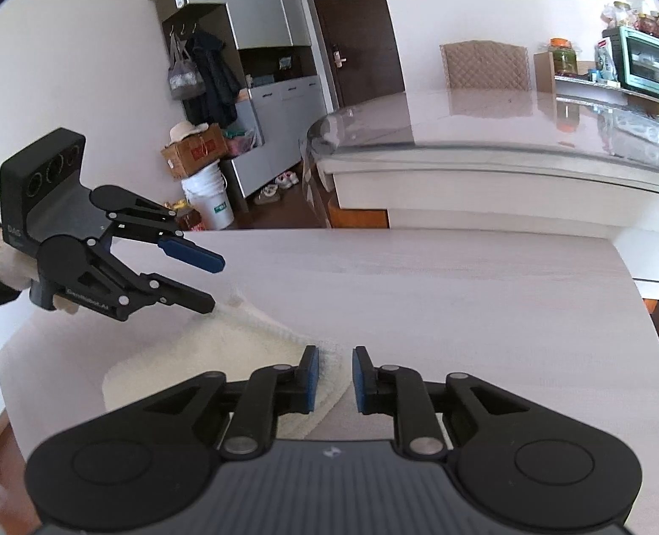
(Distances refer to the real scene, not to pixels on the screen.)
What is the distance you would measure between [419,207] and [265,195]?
2237 mm

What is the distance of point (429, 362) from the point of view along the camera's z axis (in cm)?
18.1

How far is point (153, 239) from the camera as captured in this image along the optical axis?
0.24 m

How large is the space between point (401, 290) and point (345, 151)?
0.14 meters

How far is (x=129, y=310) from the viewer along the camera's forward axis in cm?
18.5

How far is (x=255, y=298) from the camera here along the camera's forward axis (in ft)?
0.93

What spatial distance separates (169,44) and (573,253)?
2.71 metres

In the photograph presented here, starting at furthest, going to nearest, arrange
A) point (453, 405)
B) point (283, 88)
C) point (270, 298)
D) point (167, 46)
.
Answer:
point (283, 88), point (167, 46), point (270, 298), point (453, 405)

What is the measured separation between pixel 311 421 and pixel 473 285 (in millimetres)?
158

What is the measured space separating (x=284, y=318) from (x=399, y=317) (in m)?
0.09

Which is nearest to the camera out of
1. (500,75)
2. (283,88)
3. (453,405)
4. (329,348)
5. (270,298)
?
(453,405)

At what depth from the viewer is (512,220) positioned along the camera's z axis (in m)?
0.27

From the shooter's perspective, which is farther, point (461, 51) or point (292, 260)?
point (461, 51)

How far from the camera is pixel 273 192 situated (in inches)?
95.00

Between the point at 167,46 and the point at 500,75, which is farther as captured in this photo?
the point at 167,46

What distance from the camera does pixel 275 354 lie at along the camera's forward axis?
19.6 cm

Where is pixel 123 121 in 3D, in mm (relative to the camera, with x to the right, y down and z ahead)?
(-1377, -992, 1606)

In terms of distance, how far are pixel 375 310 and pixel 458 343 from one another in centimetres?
6.9

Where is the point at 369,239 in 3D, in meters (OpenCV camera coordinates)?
(0.041, -0.029, 0.324)

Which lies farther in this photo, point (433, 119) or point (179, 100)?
point (179, 100)

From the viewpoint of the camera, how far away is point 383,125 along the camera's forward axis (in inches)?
14.34

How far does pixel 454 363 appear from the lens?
17.5cm

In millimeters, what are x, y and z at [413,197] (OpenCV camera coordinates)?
(81, -69, 292)
